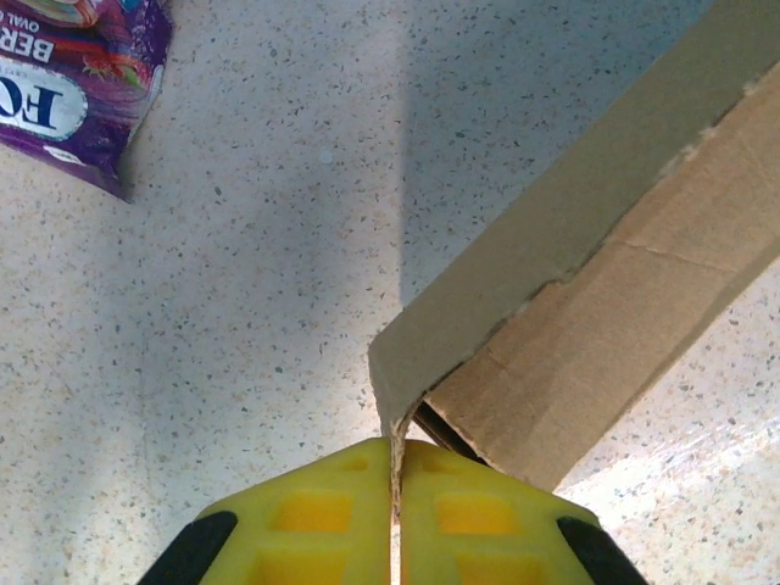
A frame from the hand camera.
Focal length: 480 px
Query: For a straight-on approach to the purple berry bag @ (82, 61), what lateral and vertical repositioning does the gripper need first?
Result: Left 0.168 m and up 0.069 m
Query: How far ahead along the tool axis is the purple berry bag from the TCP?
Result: Approximately 0.207 m
